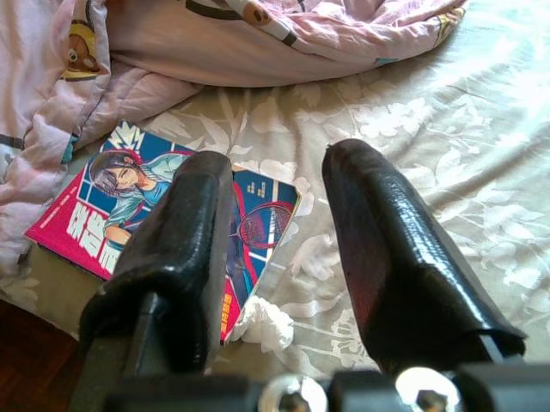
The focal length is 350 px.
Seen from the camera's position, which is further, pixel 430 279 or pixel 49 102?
pixel 49 102

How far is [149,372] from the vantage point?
6.1 cm

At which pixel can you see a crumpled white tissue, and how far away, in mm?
[263, 322], 250 mm

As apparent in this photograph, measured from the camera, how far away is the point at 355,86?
410 millimetres

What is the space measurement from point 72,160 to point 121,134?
56 mm

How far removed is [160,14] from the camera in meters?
0.362

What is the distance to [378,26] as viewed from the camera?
38.1cm

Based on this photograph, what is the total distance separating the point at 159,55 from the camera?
37.0 cm

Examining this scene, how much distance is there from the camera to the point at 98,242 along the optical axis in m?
0.299

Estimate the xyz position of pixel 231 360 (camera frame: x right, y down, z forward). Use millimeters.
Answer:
(-33, 123, 272)

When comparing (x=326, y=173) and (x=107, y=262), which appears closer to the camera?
(x=326, y=173)

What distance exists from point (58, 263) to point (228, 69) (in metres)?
0.255

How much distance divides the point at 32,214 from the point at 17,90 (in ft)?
0.405

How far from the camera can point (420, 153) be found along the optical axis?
362mm

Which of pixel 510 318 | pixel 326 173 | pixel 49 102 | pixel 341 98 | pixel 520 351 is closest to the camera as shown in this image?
pixel 520 351

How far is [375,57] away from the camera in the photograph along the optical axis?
15.33 inches

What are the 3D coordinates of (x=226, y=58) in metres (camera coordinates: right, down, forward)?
(-0.051, -0.155, 0.371)

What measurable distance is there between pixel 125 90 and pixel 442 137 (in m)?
0.341
